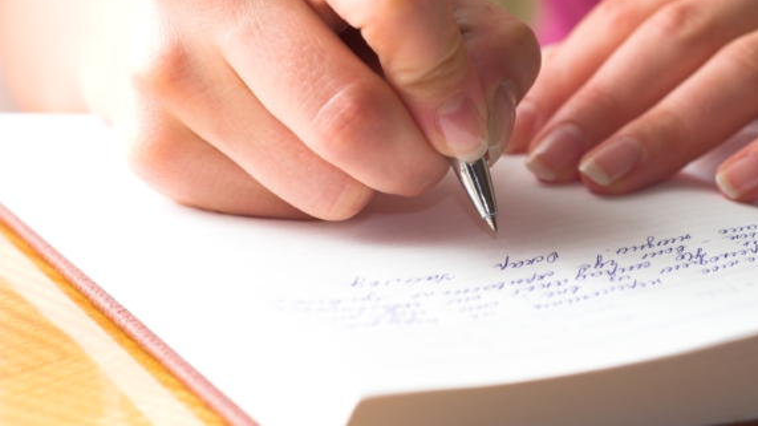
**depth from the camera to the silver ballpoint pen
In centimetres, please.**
32.1

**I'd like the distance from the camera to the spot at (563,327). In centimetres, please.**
27.3

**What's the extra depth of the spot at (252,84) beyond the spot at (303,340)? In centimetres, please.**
4.1

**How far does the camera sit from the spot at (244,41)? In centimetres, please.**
30.4

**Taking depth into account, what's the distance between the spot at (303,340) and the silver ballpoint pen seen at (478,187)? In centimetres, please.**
7.1

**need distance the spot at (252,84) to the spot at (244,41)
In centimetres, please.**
1.0

